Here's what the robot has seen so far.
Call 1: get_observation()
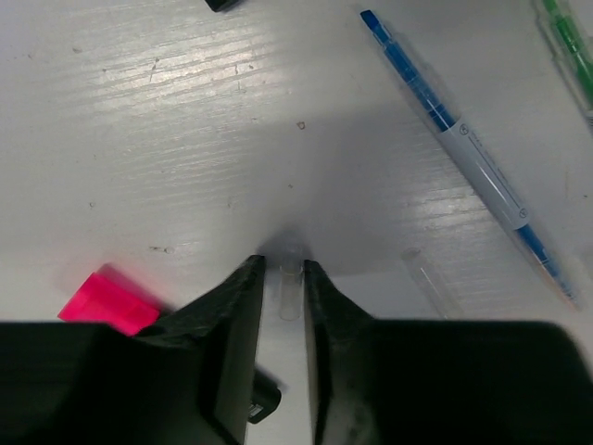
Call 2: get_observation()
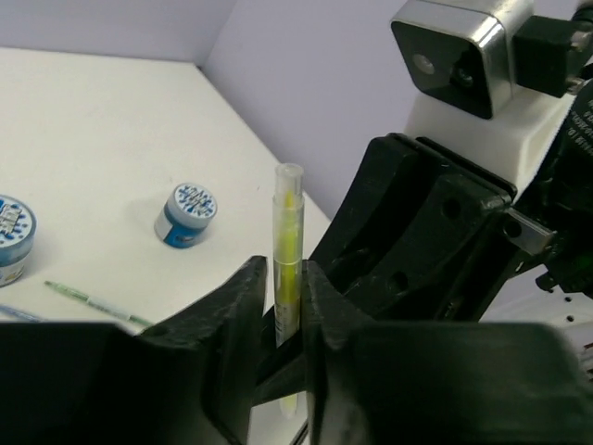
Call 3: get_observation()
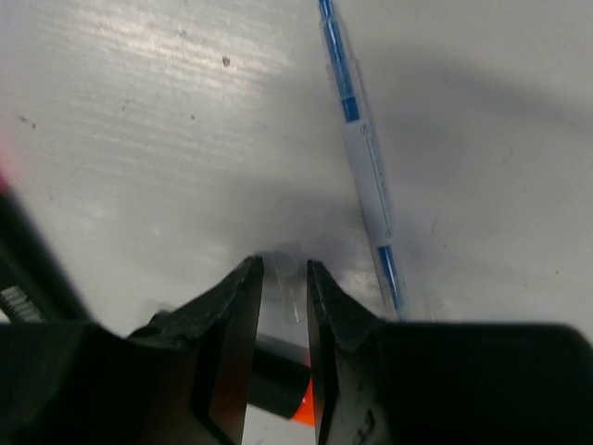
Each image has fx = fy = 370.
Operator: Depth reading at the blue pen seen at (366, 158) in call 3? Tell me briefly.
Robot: About 13.3 cm.
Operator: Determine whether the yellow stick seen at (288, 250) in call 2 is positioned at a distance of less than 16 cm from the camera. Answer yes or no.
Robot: yes
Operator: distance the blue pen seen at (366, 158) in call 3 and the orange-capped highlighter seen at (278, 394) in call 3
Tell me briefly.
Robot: Straight line: 10.5 cm.
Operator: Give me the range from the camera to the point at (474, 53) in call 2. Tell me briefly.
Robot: Looks like 11.4 cm.
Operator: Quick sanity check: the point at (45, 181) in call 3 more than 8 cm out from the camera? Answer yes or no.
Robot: yes
